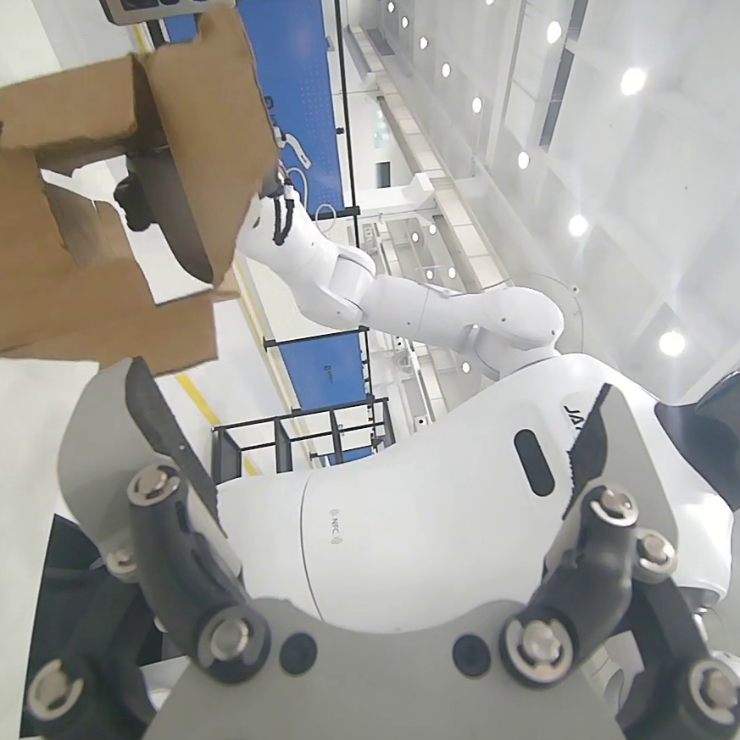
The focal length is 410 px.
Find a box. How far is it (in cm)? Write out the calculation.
Position in the image: (45, 275)
Opposite edges: (64, 71), (170, 371)
Apparent size = √((170 - 64)² + (371 - 71)²) = 318 px
Real size ≈ 9.9 cm
Depth = focal length · real size / apparent size = 410 · 9.9 / 318 = 12.8 cm
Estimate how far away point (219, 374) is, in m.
2.705
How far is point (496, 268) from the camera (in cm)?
606.7
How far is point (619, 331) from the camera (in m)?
4.675
